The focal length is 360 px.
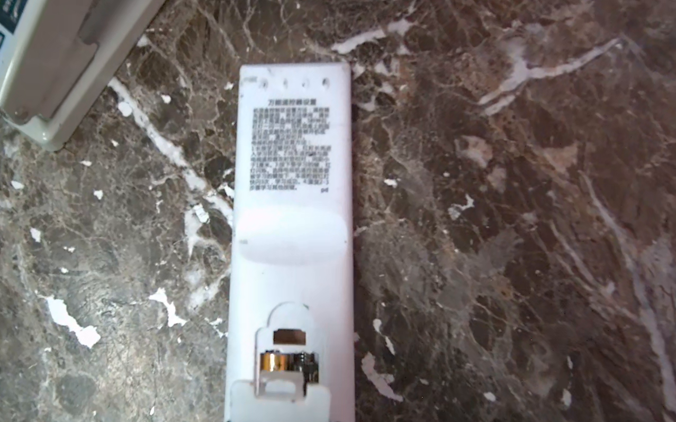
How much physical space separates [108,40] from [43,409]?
160 mm

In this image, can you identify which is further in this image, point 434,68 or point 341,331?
point 434,68

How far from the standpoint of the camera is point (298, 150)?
147 mm

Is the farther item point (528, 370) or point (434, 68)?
point (434, 68)

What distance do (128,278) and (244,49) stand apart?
4.61 inches

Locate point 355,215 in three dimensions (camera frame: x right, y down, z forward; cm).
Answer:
(0.6, 0.3, 16.3)

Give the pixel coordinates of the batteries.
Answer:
[285,360]

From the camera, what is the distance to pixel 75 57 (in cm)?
15.0

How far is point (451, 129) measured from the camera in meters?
0.177

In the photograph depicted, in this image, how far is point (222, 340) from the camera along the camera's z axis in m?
0.143

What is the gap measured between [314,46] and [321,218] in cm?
8.7

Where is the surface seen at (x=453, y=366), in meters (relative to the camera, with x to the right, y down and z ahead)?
(0.045, 0.060, 0.151)

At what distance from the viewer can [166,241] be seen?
0.150 m

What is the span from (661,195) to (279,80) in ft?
0.549

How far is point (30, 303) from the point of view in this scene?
0.136 m

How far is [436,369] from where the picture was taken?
15.0 centimetres

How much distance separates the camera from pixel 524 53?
190 millimetres
